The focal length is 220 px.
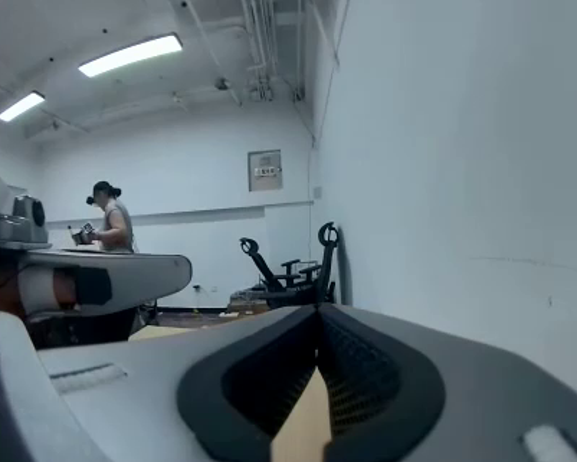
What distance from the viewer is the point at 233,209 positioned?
2912 millimetres

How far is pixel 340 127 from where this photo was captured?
119.9 centimetres

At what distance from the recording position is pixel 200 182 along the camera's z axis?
9.486 feet

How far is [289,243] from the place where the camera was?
9.200 ft

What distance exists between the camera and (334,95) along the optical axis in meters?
1.22

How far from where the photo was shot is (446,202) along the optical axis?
0.36m

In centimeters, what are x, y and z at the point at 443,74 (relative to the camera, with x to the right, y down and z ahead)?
(28.7, -29.2, 28.0)

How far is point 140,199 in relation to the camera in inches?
116.94

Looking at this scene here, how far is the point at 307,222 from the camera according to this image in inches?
109.17

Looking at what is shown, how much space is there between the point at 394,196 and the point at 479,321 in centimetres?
41.7

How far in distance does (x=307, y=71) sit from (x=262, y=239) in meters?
2.17

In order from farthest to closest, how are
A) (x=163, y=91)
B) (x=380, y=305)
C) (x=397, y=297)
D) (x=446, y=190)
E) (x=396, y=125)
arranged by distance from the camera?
1. (x=163, y=91)
2. (x=380, y=305)
3. (x=397, y=297)
4. (x=396, y=125)
5. (x=446, y=190)

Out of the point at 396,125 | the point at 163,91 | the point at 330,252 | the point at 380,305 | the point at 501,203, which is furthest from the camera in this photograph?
the point at 163,91

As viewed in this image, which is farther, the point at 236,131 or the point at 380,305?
the point at 236,131

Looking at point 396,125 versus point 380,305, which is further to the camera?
point 380,305

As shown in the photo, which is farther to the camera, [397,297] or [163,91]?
[163,91]

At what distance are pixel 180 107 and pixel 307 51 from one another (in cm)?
211.2

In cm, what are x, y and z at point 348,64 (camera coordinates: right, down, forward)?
(27.1, -80.0, 83.3)

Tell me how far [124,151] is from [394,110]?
153.80 inches

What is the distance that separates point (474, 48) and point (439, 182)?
0.26 metres

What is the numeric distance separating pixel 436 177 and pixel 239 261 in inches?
109.89

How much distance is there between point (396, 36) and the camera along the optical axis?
394 millimetres

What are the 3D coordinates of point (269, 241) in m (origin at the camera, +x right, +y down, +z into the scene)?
(-0.243, 0.131, 2.842)
